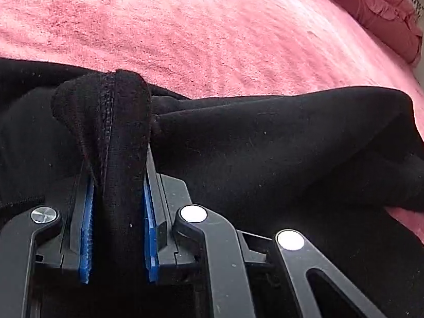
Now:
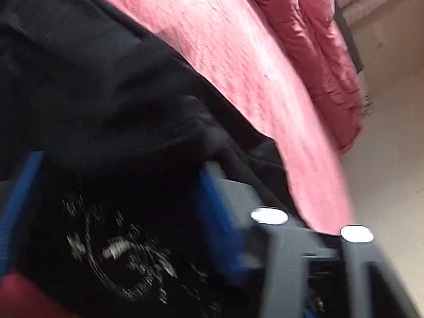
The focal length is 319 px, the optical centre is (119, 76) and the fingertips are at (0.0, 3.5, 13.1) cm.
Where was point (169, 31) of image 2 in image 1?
[159, 44]
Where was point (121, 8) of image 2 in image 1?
[72, 51]
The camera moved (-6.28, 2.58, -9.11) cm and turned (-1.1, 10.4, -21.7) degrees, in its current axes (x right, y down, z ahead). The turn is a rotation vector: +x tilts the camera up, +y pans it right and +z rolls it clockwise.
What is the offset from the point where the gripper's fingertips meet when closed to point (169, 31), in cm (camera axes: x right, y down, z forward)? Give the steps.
Same point in image 1: (159, 44)
Lens distortion: small
Corrected for the turn = (159, 44) rotated by (1.1, -10.4, 21.7) degrees = (112, 44)
Shift in x = 112 − 169 = -57 px
Pixels from centre = 112 − 119 = -7 px
Depth = (focal length × move right − pixels from centre × move ahead) / shift = (319 × (-6.28) − (-7) × (-9.11)) / (-57) = (-2003.32 − 63.77) / (-57) = -2067.09 / (-57) = 36.3 cm
Right of the camera ≈ 5.8 cm
Down from the camera ≈ -5.2 cm
Offset = (right, down, depth) − fingertips = (5.8, -5.2, 36.3) − (0.0, 3.5, 13.1) = (5.8, -8.7, 23.2) cm
Would closing now pinch that exact spot? no
